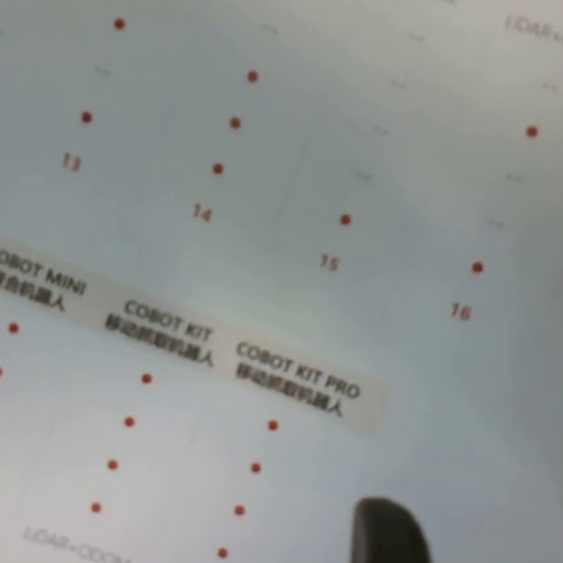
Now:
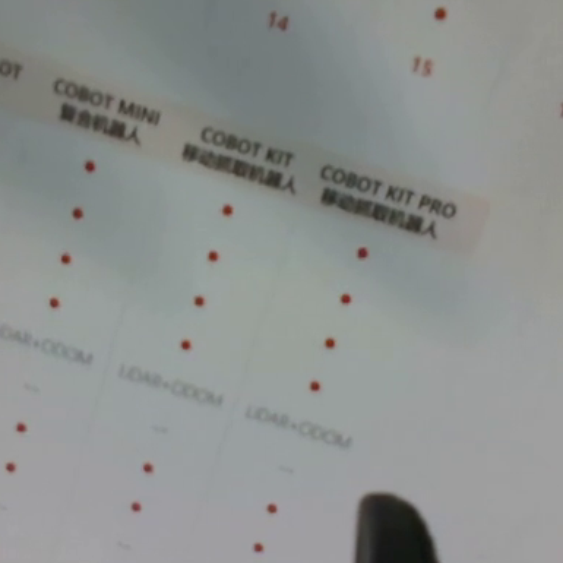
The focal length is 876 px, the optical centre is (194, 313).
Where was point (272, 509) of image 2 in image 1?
out of view
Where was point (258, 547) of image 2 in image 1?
out of view
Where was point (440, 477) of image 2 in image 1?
out of view
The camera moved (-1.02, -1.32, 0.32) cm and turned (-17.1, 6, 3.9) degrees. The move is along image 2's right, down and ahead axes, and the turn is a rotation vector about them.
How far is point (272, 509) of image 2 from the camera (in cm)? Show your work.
Match in image 1: out of view, so can't triangulate
Estimated depth ≈ 19.8 cm
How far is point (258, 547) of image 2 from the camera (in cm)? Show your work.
Match in image 1: out of view, so can't triangulate
Estimated depth ≈ 20.1 cm
